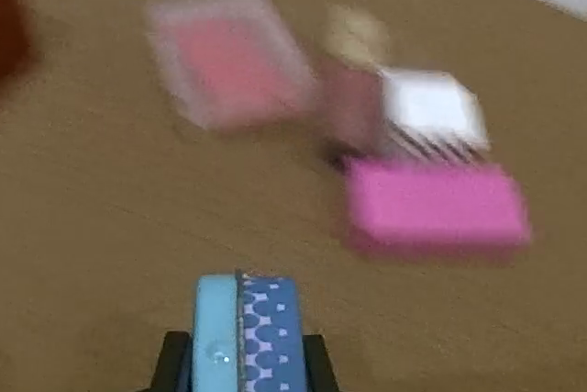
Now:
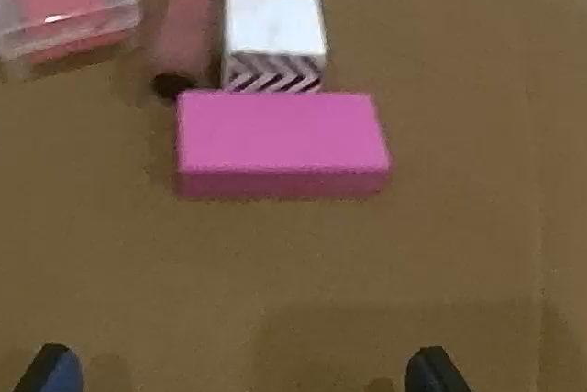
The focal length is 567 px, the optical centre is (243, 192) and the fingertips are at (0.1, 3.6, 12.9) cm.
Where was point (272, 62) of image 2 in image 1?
[428, 139]
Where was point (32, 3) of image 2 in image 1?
[209, 72]
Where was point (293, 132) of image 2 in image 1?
[447, 202]
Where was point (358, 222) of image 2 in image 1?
[500, 282]
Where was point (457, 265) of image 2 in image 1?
[576, 324]
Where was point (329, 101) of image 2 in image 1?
[474, 174]
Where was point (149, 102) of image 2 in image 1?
[319, 167]
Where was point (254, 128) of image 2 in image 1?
[414, 199]
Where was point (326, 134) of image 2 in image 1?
[474, 204]
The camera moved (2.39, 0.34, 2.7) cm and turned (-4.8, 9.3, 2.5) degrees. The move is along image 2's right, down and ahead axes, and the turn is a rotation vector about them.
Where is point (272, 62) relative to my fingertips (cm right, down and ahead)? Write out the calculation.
In image 1: (428, 139)
Lens distortion: too large to triangulate
Depth ≈ 16.5 cm
Right of the camera = (x - centre x) × depth / focal length = (272 - 243) × 16.5 / 567 = 0.8 cm
Down from the camera = (y - centre y) × depth / focal length = (62 - 192) × 16.5 / 567 = -3.8 cm
Offset = (right, down, depth) - fingertips = (0.8, -3.8, 16.5) - (0.1, 3.6, 12.9) = (0.7, -7.4, 3.6) cm
Would the fingertips close on that exact spot? no
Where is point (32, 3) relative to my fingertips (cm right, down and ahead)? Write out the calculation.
In image 1: (209, 72)
Lens distortion: too large to triangulate
Depth ≈ 17.7 cm
Right of the camera ≈ -7.3 cm
Down from the camera ≈ -6.5 cm
Offset = (right, down, depth) - fingertips = (-7.3, -6.5, 17.7) - (0.1, 3.6, 12.9) = (-7.4, -10.1, 4.8) cm
Would the fingertips close on that exact spot? no
